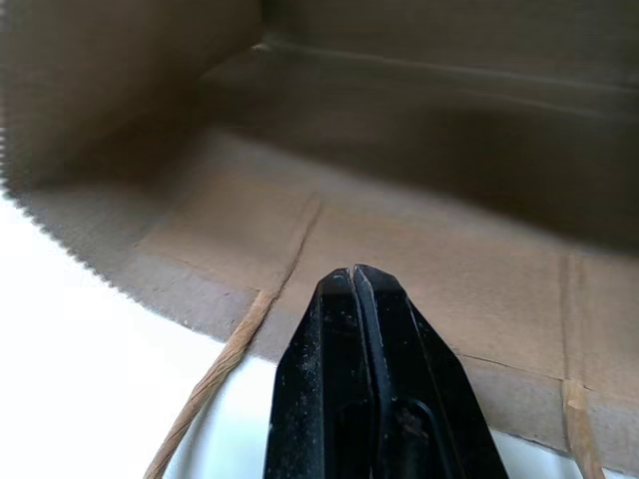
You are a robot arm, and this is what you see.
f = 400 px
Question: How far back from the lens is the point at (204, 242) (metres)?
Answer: 0.140

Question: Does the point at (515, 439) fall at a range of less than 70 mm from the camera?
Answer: No

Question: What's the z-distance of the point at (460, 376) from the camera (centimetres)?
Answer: 6.2

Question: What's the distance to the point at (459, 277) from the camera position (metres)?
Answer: 0.131

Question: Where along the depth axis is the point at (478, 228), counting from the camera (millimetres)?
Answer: 144

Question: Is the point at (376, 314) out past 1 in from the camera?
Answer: Yes

